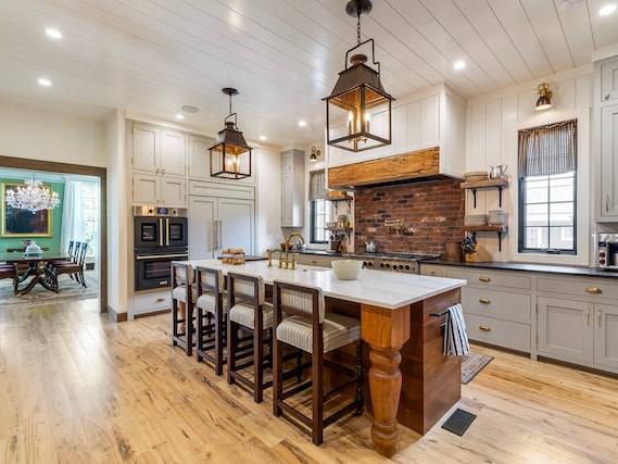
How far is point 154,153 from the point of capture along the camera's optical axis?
4.85m

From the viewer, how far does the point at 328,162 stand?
186 inches

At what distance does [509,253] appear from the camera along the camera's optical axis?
3.64 m

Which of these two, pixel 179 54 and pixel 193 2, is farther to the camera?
pixel 179 54

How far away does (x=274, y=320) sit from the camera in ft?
7.21

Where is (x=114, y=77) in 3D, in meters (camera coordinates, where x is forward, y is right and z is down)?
(3.54, -2.08, -1.65)

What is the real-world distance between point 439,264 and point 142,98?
13.4 feet

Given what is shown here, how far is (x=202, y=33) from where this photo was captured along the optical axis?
268 cm

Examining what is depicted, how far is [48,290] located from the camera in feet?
22.3

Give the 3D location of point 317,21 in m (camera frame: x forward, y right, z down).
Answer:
(2.49, 0.07, -1.63)

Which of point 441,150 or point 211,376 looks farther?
point 441,150

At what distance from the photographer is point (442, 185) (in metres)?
4.12

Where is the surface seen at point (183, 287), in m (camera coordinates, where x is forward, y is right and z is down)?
(3.47, -1.33, 0.59)

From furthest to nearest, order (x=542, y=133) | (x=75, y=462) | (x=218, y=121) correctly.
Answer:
(x=218, y=121) > (x=542, y=133) > (x=75, y=462)

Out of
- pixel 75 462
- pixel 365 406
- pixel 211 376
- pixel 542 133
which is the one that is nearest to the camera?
pixel 75 462

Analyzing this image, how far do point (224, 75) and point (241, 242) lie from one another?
3064mm

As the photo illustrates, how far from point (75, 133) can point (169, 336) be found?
10.8ft

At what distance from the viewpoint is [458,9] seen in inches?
91.8

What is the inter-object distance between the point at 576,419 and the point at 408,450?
1.21 m

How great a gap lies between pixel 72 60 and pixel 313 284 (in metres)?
3.22

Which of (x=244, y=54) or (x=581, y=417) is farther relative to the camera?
(x=244, y=54)

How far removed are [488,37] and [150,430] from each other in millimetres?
3895

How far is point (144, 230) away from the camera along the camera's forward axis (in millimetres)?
4705
